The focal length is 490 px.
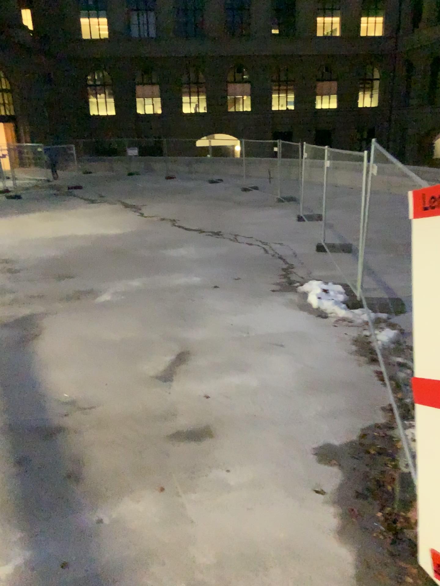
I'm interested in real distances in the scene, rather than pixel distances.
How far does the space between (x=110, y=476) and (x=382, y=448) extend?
6.76 ft

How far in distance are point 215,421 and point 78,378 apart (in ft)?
5.19

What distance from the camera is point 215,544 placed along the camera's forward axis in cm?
296

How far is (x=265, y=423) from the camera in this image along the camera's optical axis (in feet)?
13.4

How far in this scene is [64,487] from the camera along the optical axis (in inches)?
135

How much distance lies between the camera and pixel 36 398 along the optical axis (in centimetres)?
452

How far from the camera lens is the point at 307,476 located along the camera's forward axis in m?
3.49

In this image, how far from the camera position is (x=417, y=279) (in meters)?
2.64

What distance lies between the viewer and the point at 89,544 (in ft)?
9.76

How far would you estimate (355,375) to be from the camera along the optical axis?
4766 mm

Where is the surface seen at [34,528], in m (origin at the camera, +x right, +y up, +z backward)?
(-1.17, -1.54, -3.10)

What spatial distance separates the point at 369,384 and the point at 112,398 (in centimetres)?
240

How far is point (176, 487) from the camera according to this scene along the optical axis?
342 centimetres

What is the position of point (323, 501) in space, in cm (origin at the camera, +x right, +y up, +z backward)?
(69, -143, -326)

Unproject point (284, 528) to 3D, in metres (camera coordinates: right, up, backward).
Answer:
(0.41, -1.52, -3.05)

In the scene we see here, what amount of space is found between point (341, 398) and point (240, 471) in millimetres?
1311
